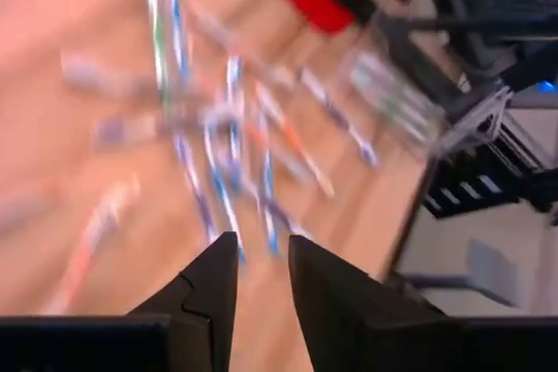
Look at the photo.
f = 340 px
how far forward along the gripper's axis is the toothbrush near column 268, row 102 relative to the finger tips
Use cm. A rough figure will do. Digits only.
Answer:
38
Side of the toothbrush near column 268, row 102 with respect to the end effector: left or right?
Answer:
right
